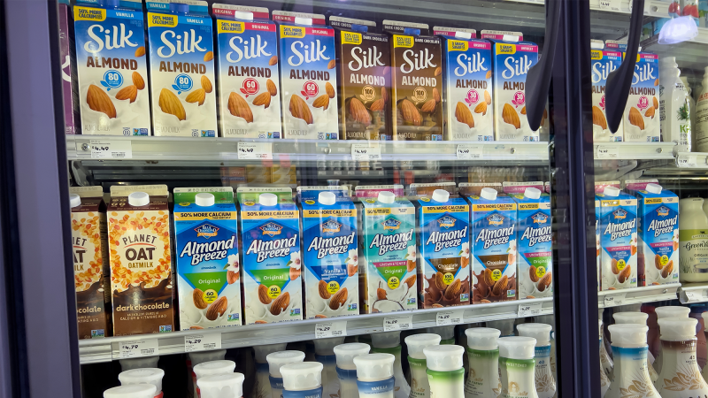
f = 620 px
Query: What distance separates the almond breeze carton seen at (207, 257) from the camera in cm? Tell me briefly.
Result: Maybe 106.1 centimetres.
Query: Is it the spot at (520, 191) or the spot at (207, 296) that's farther from the camera? Answer in a sentence.
Result: That would be the spot at (520, 191).
Query: i need the depth for the spot at (188, 29)
I need it in cm. Answer in a sentence.
Result: I'd estimate 106.2 centimetres.
